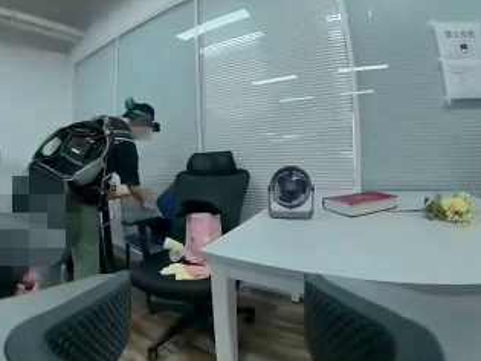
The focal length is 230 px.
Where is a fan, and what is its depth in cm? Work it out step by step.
Location: (289, 191)
Opposite edges: (269, 191), (313, 191)
Size in pixels = 313 − 269 = 44 px
True size ≈ 16.5 cm
Depth = focal length × true size ÷ size in pixels = 230 × 16.5 ÷ 44 = 86.2 cm
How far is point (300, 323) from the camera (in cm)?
117.1
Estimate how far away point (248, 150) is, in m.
1.618
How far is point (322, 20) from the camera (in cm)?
127.3
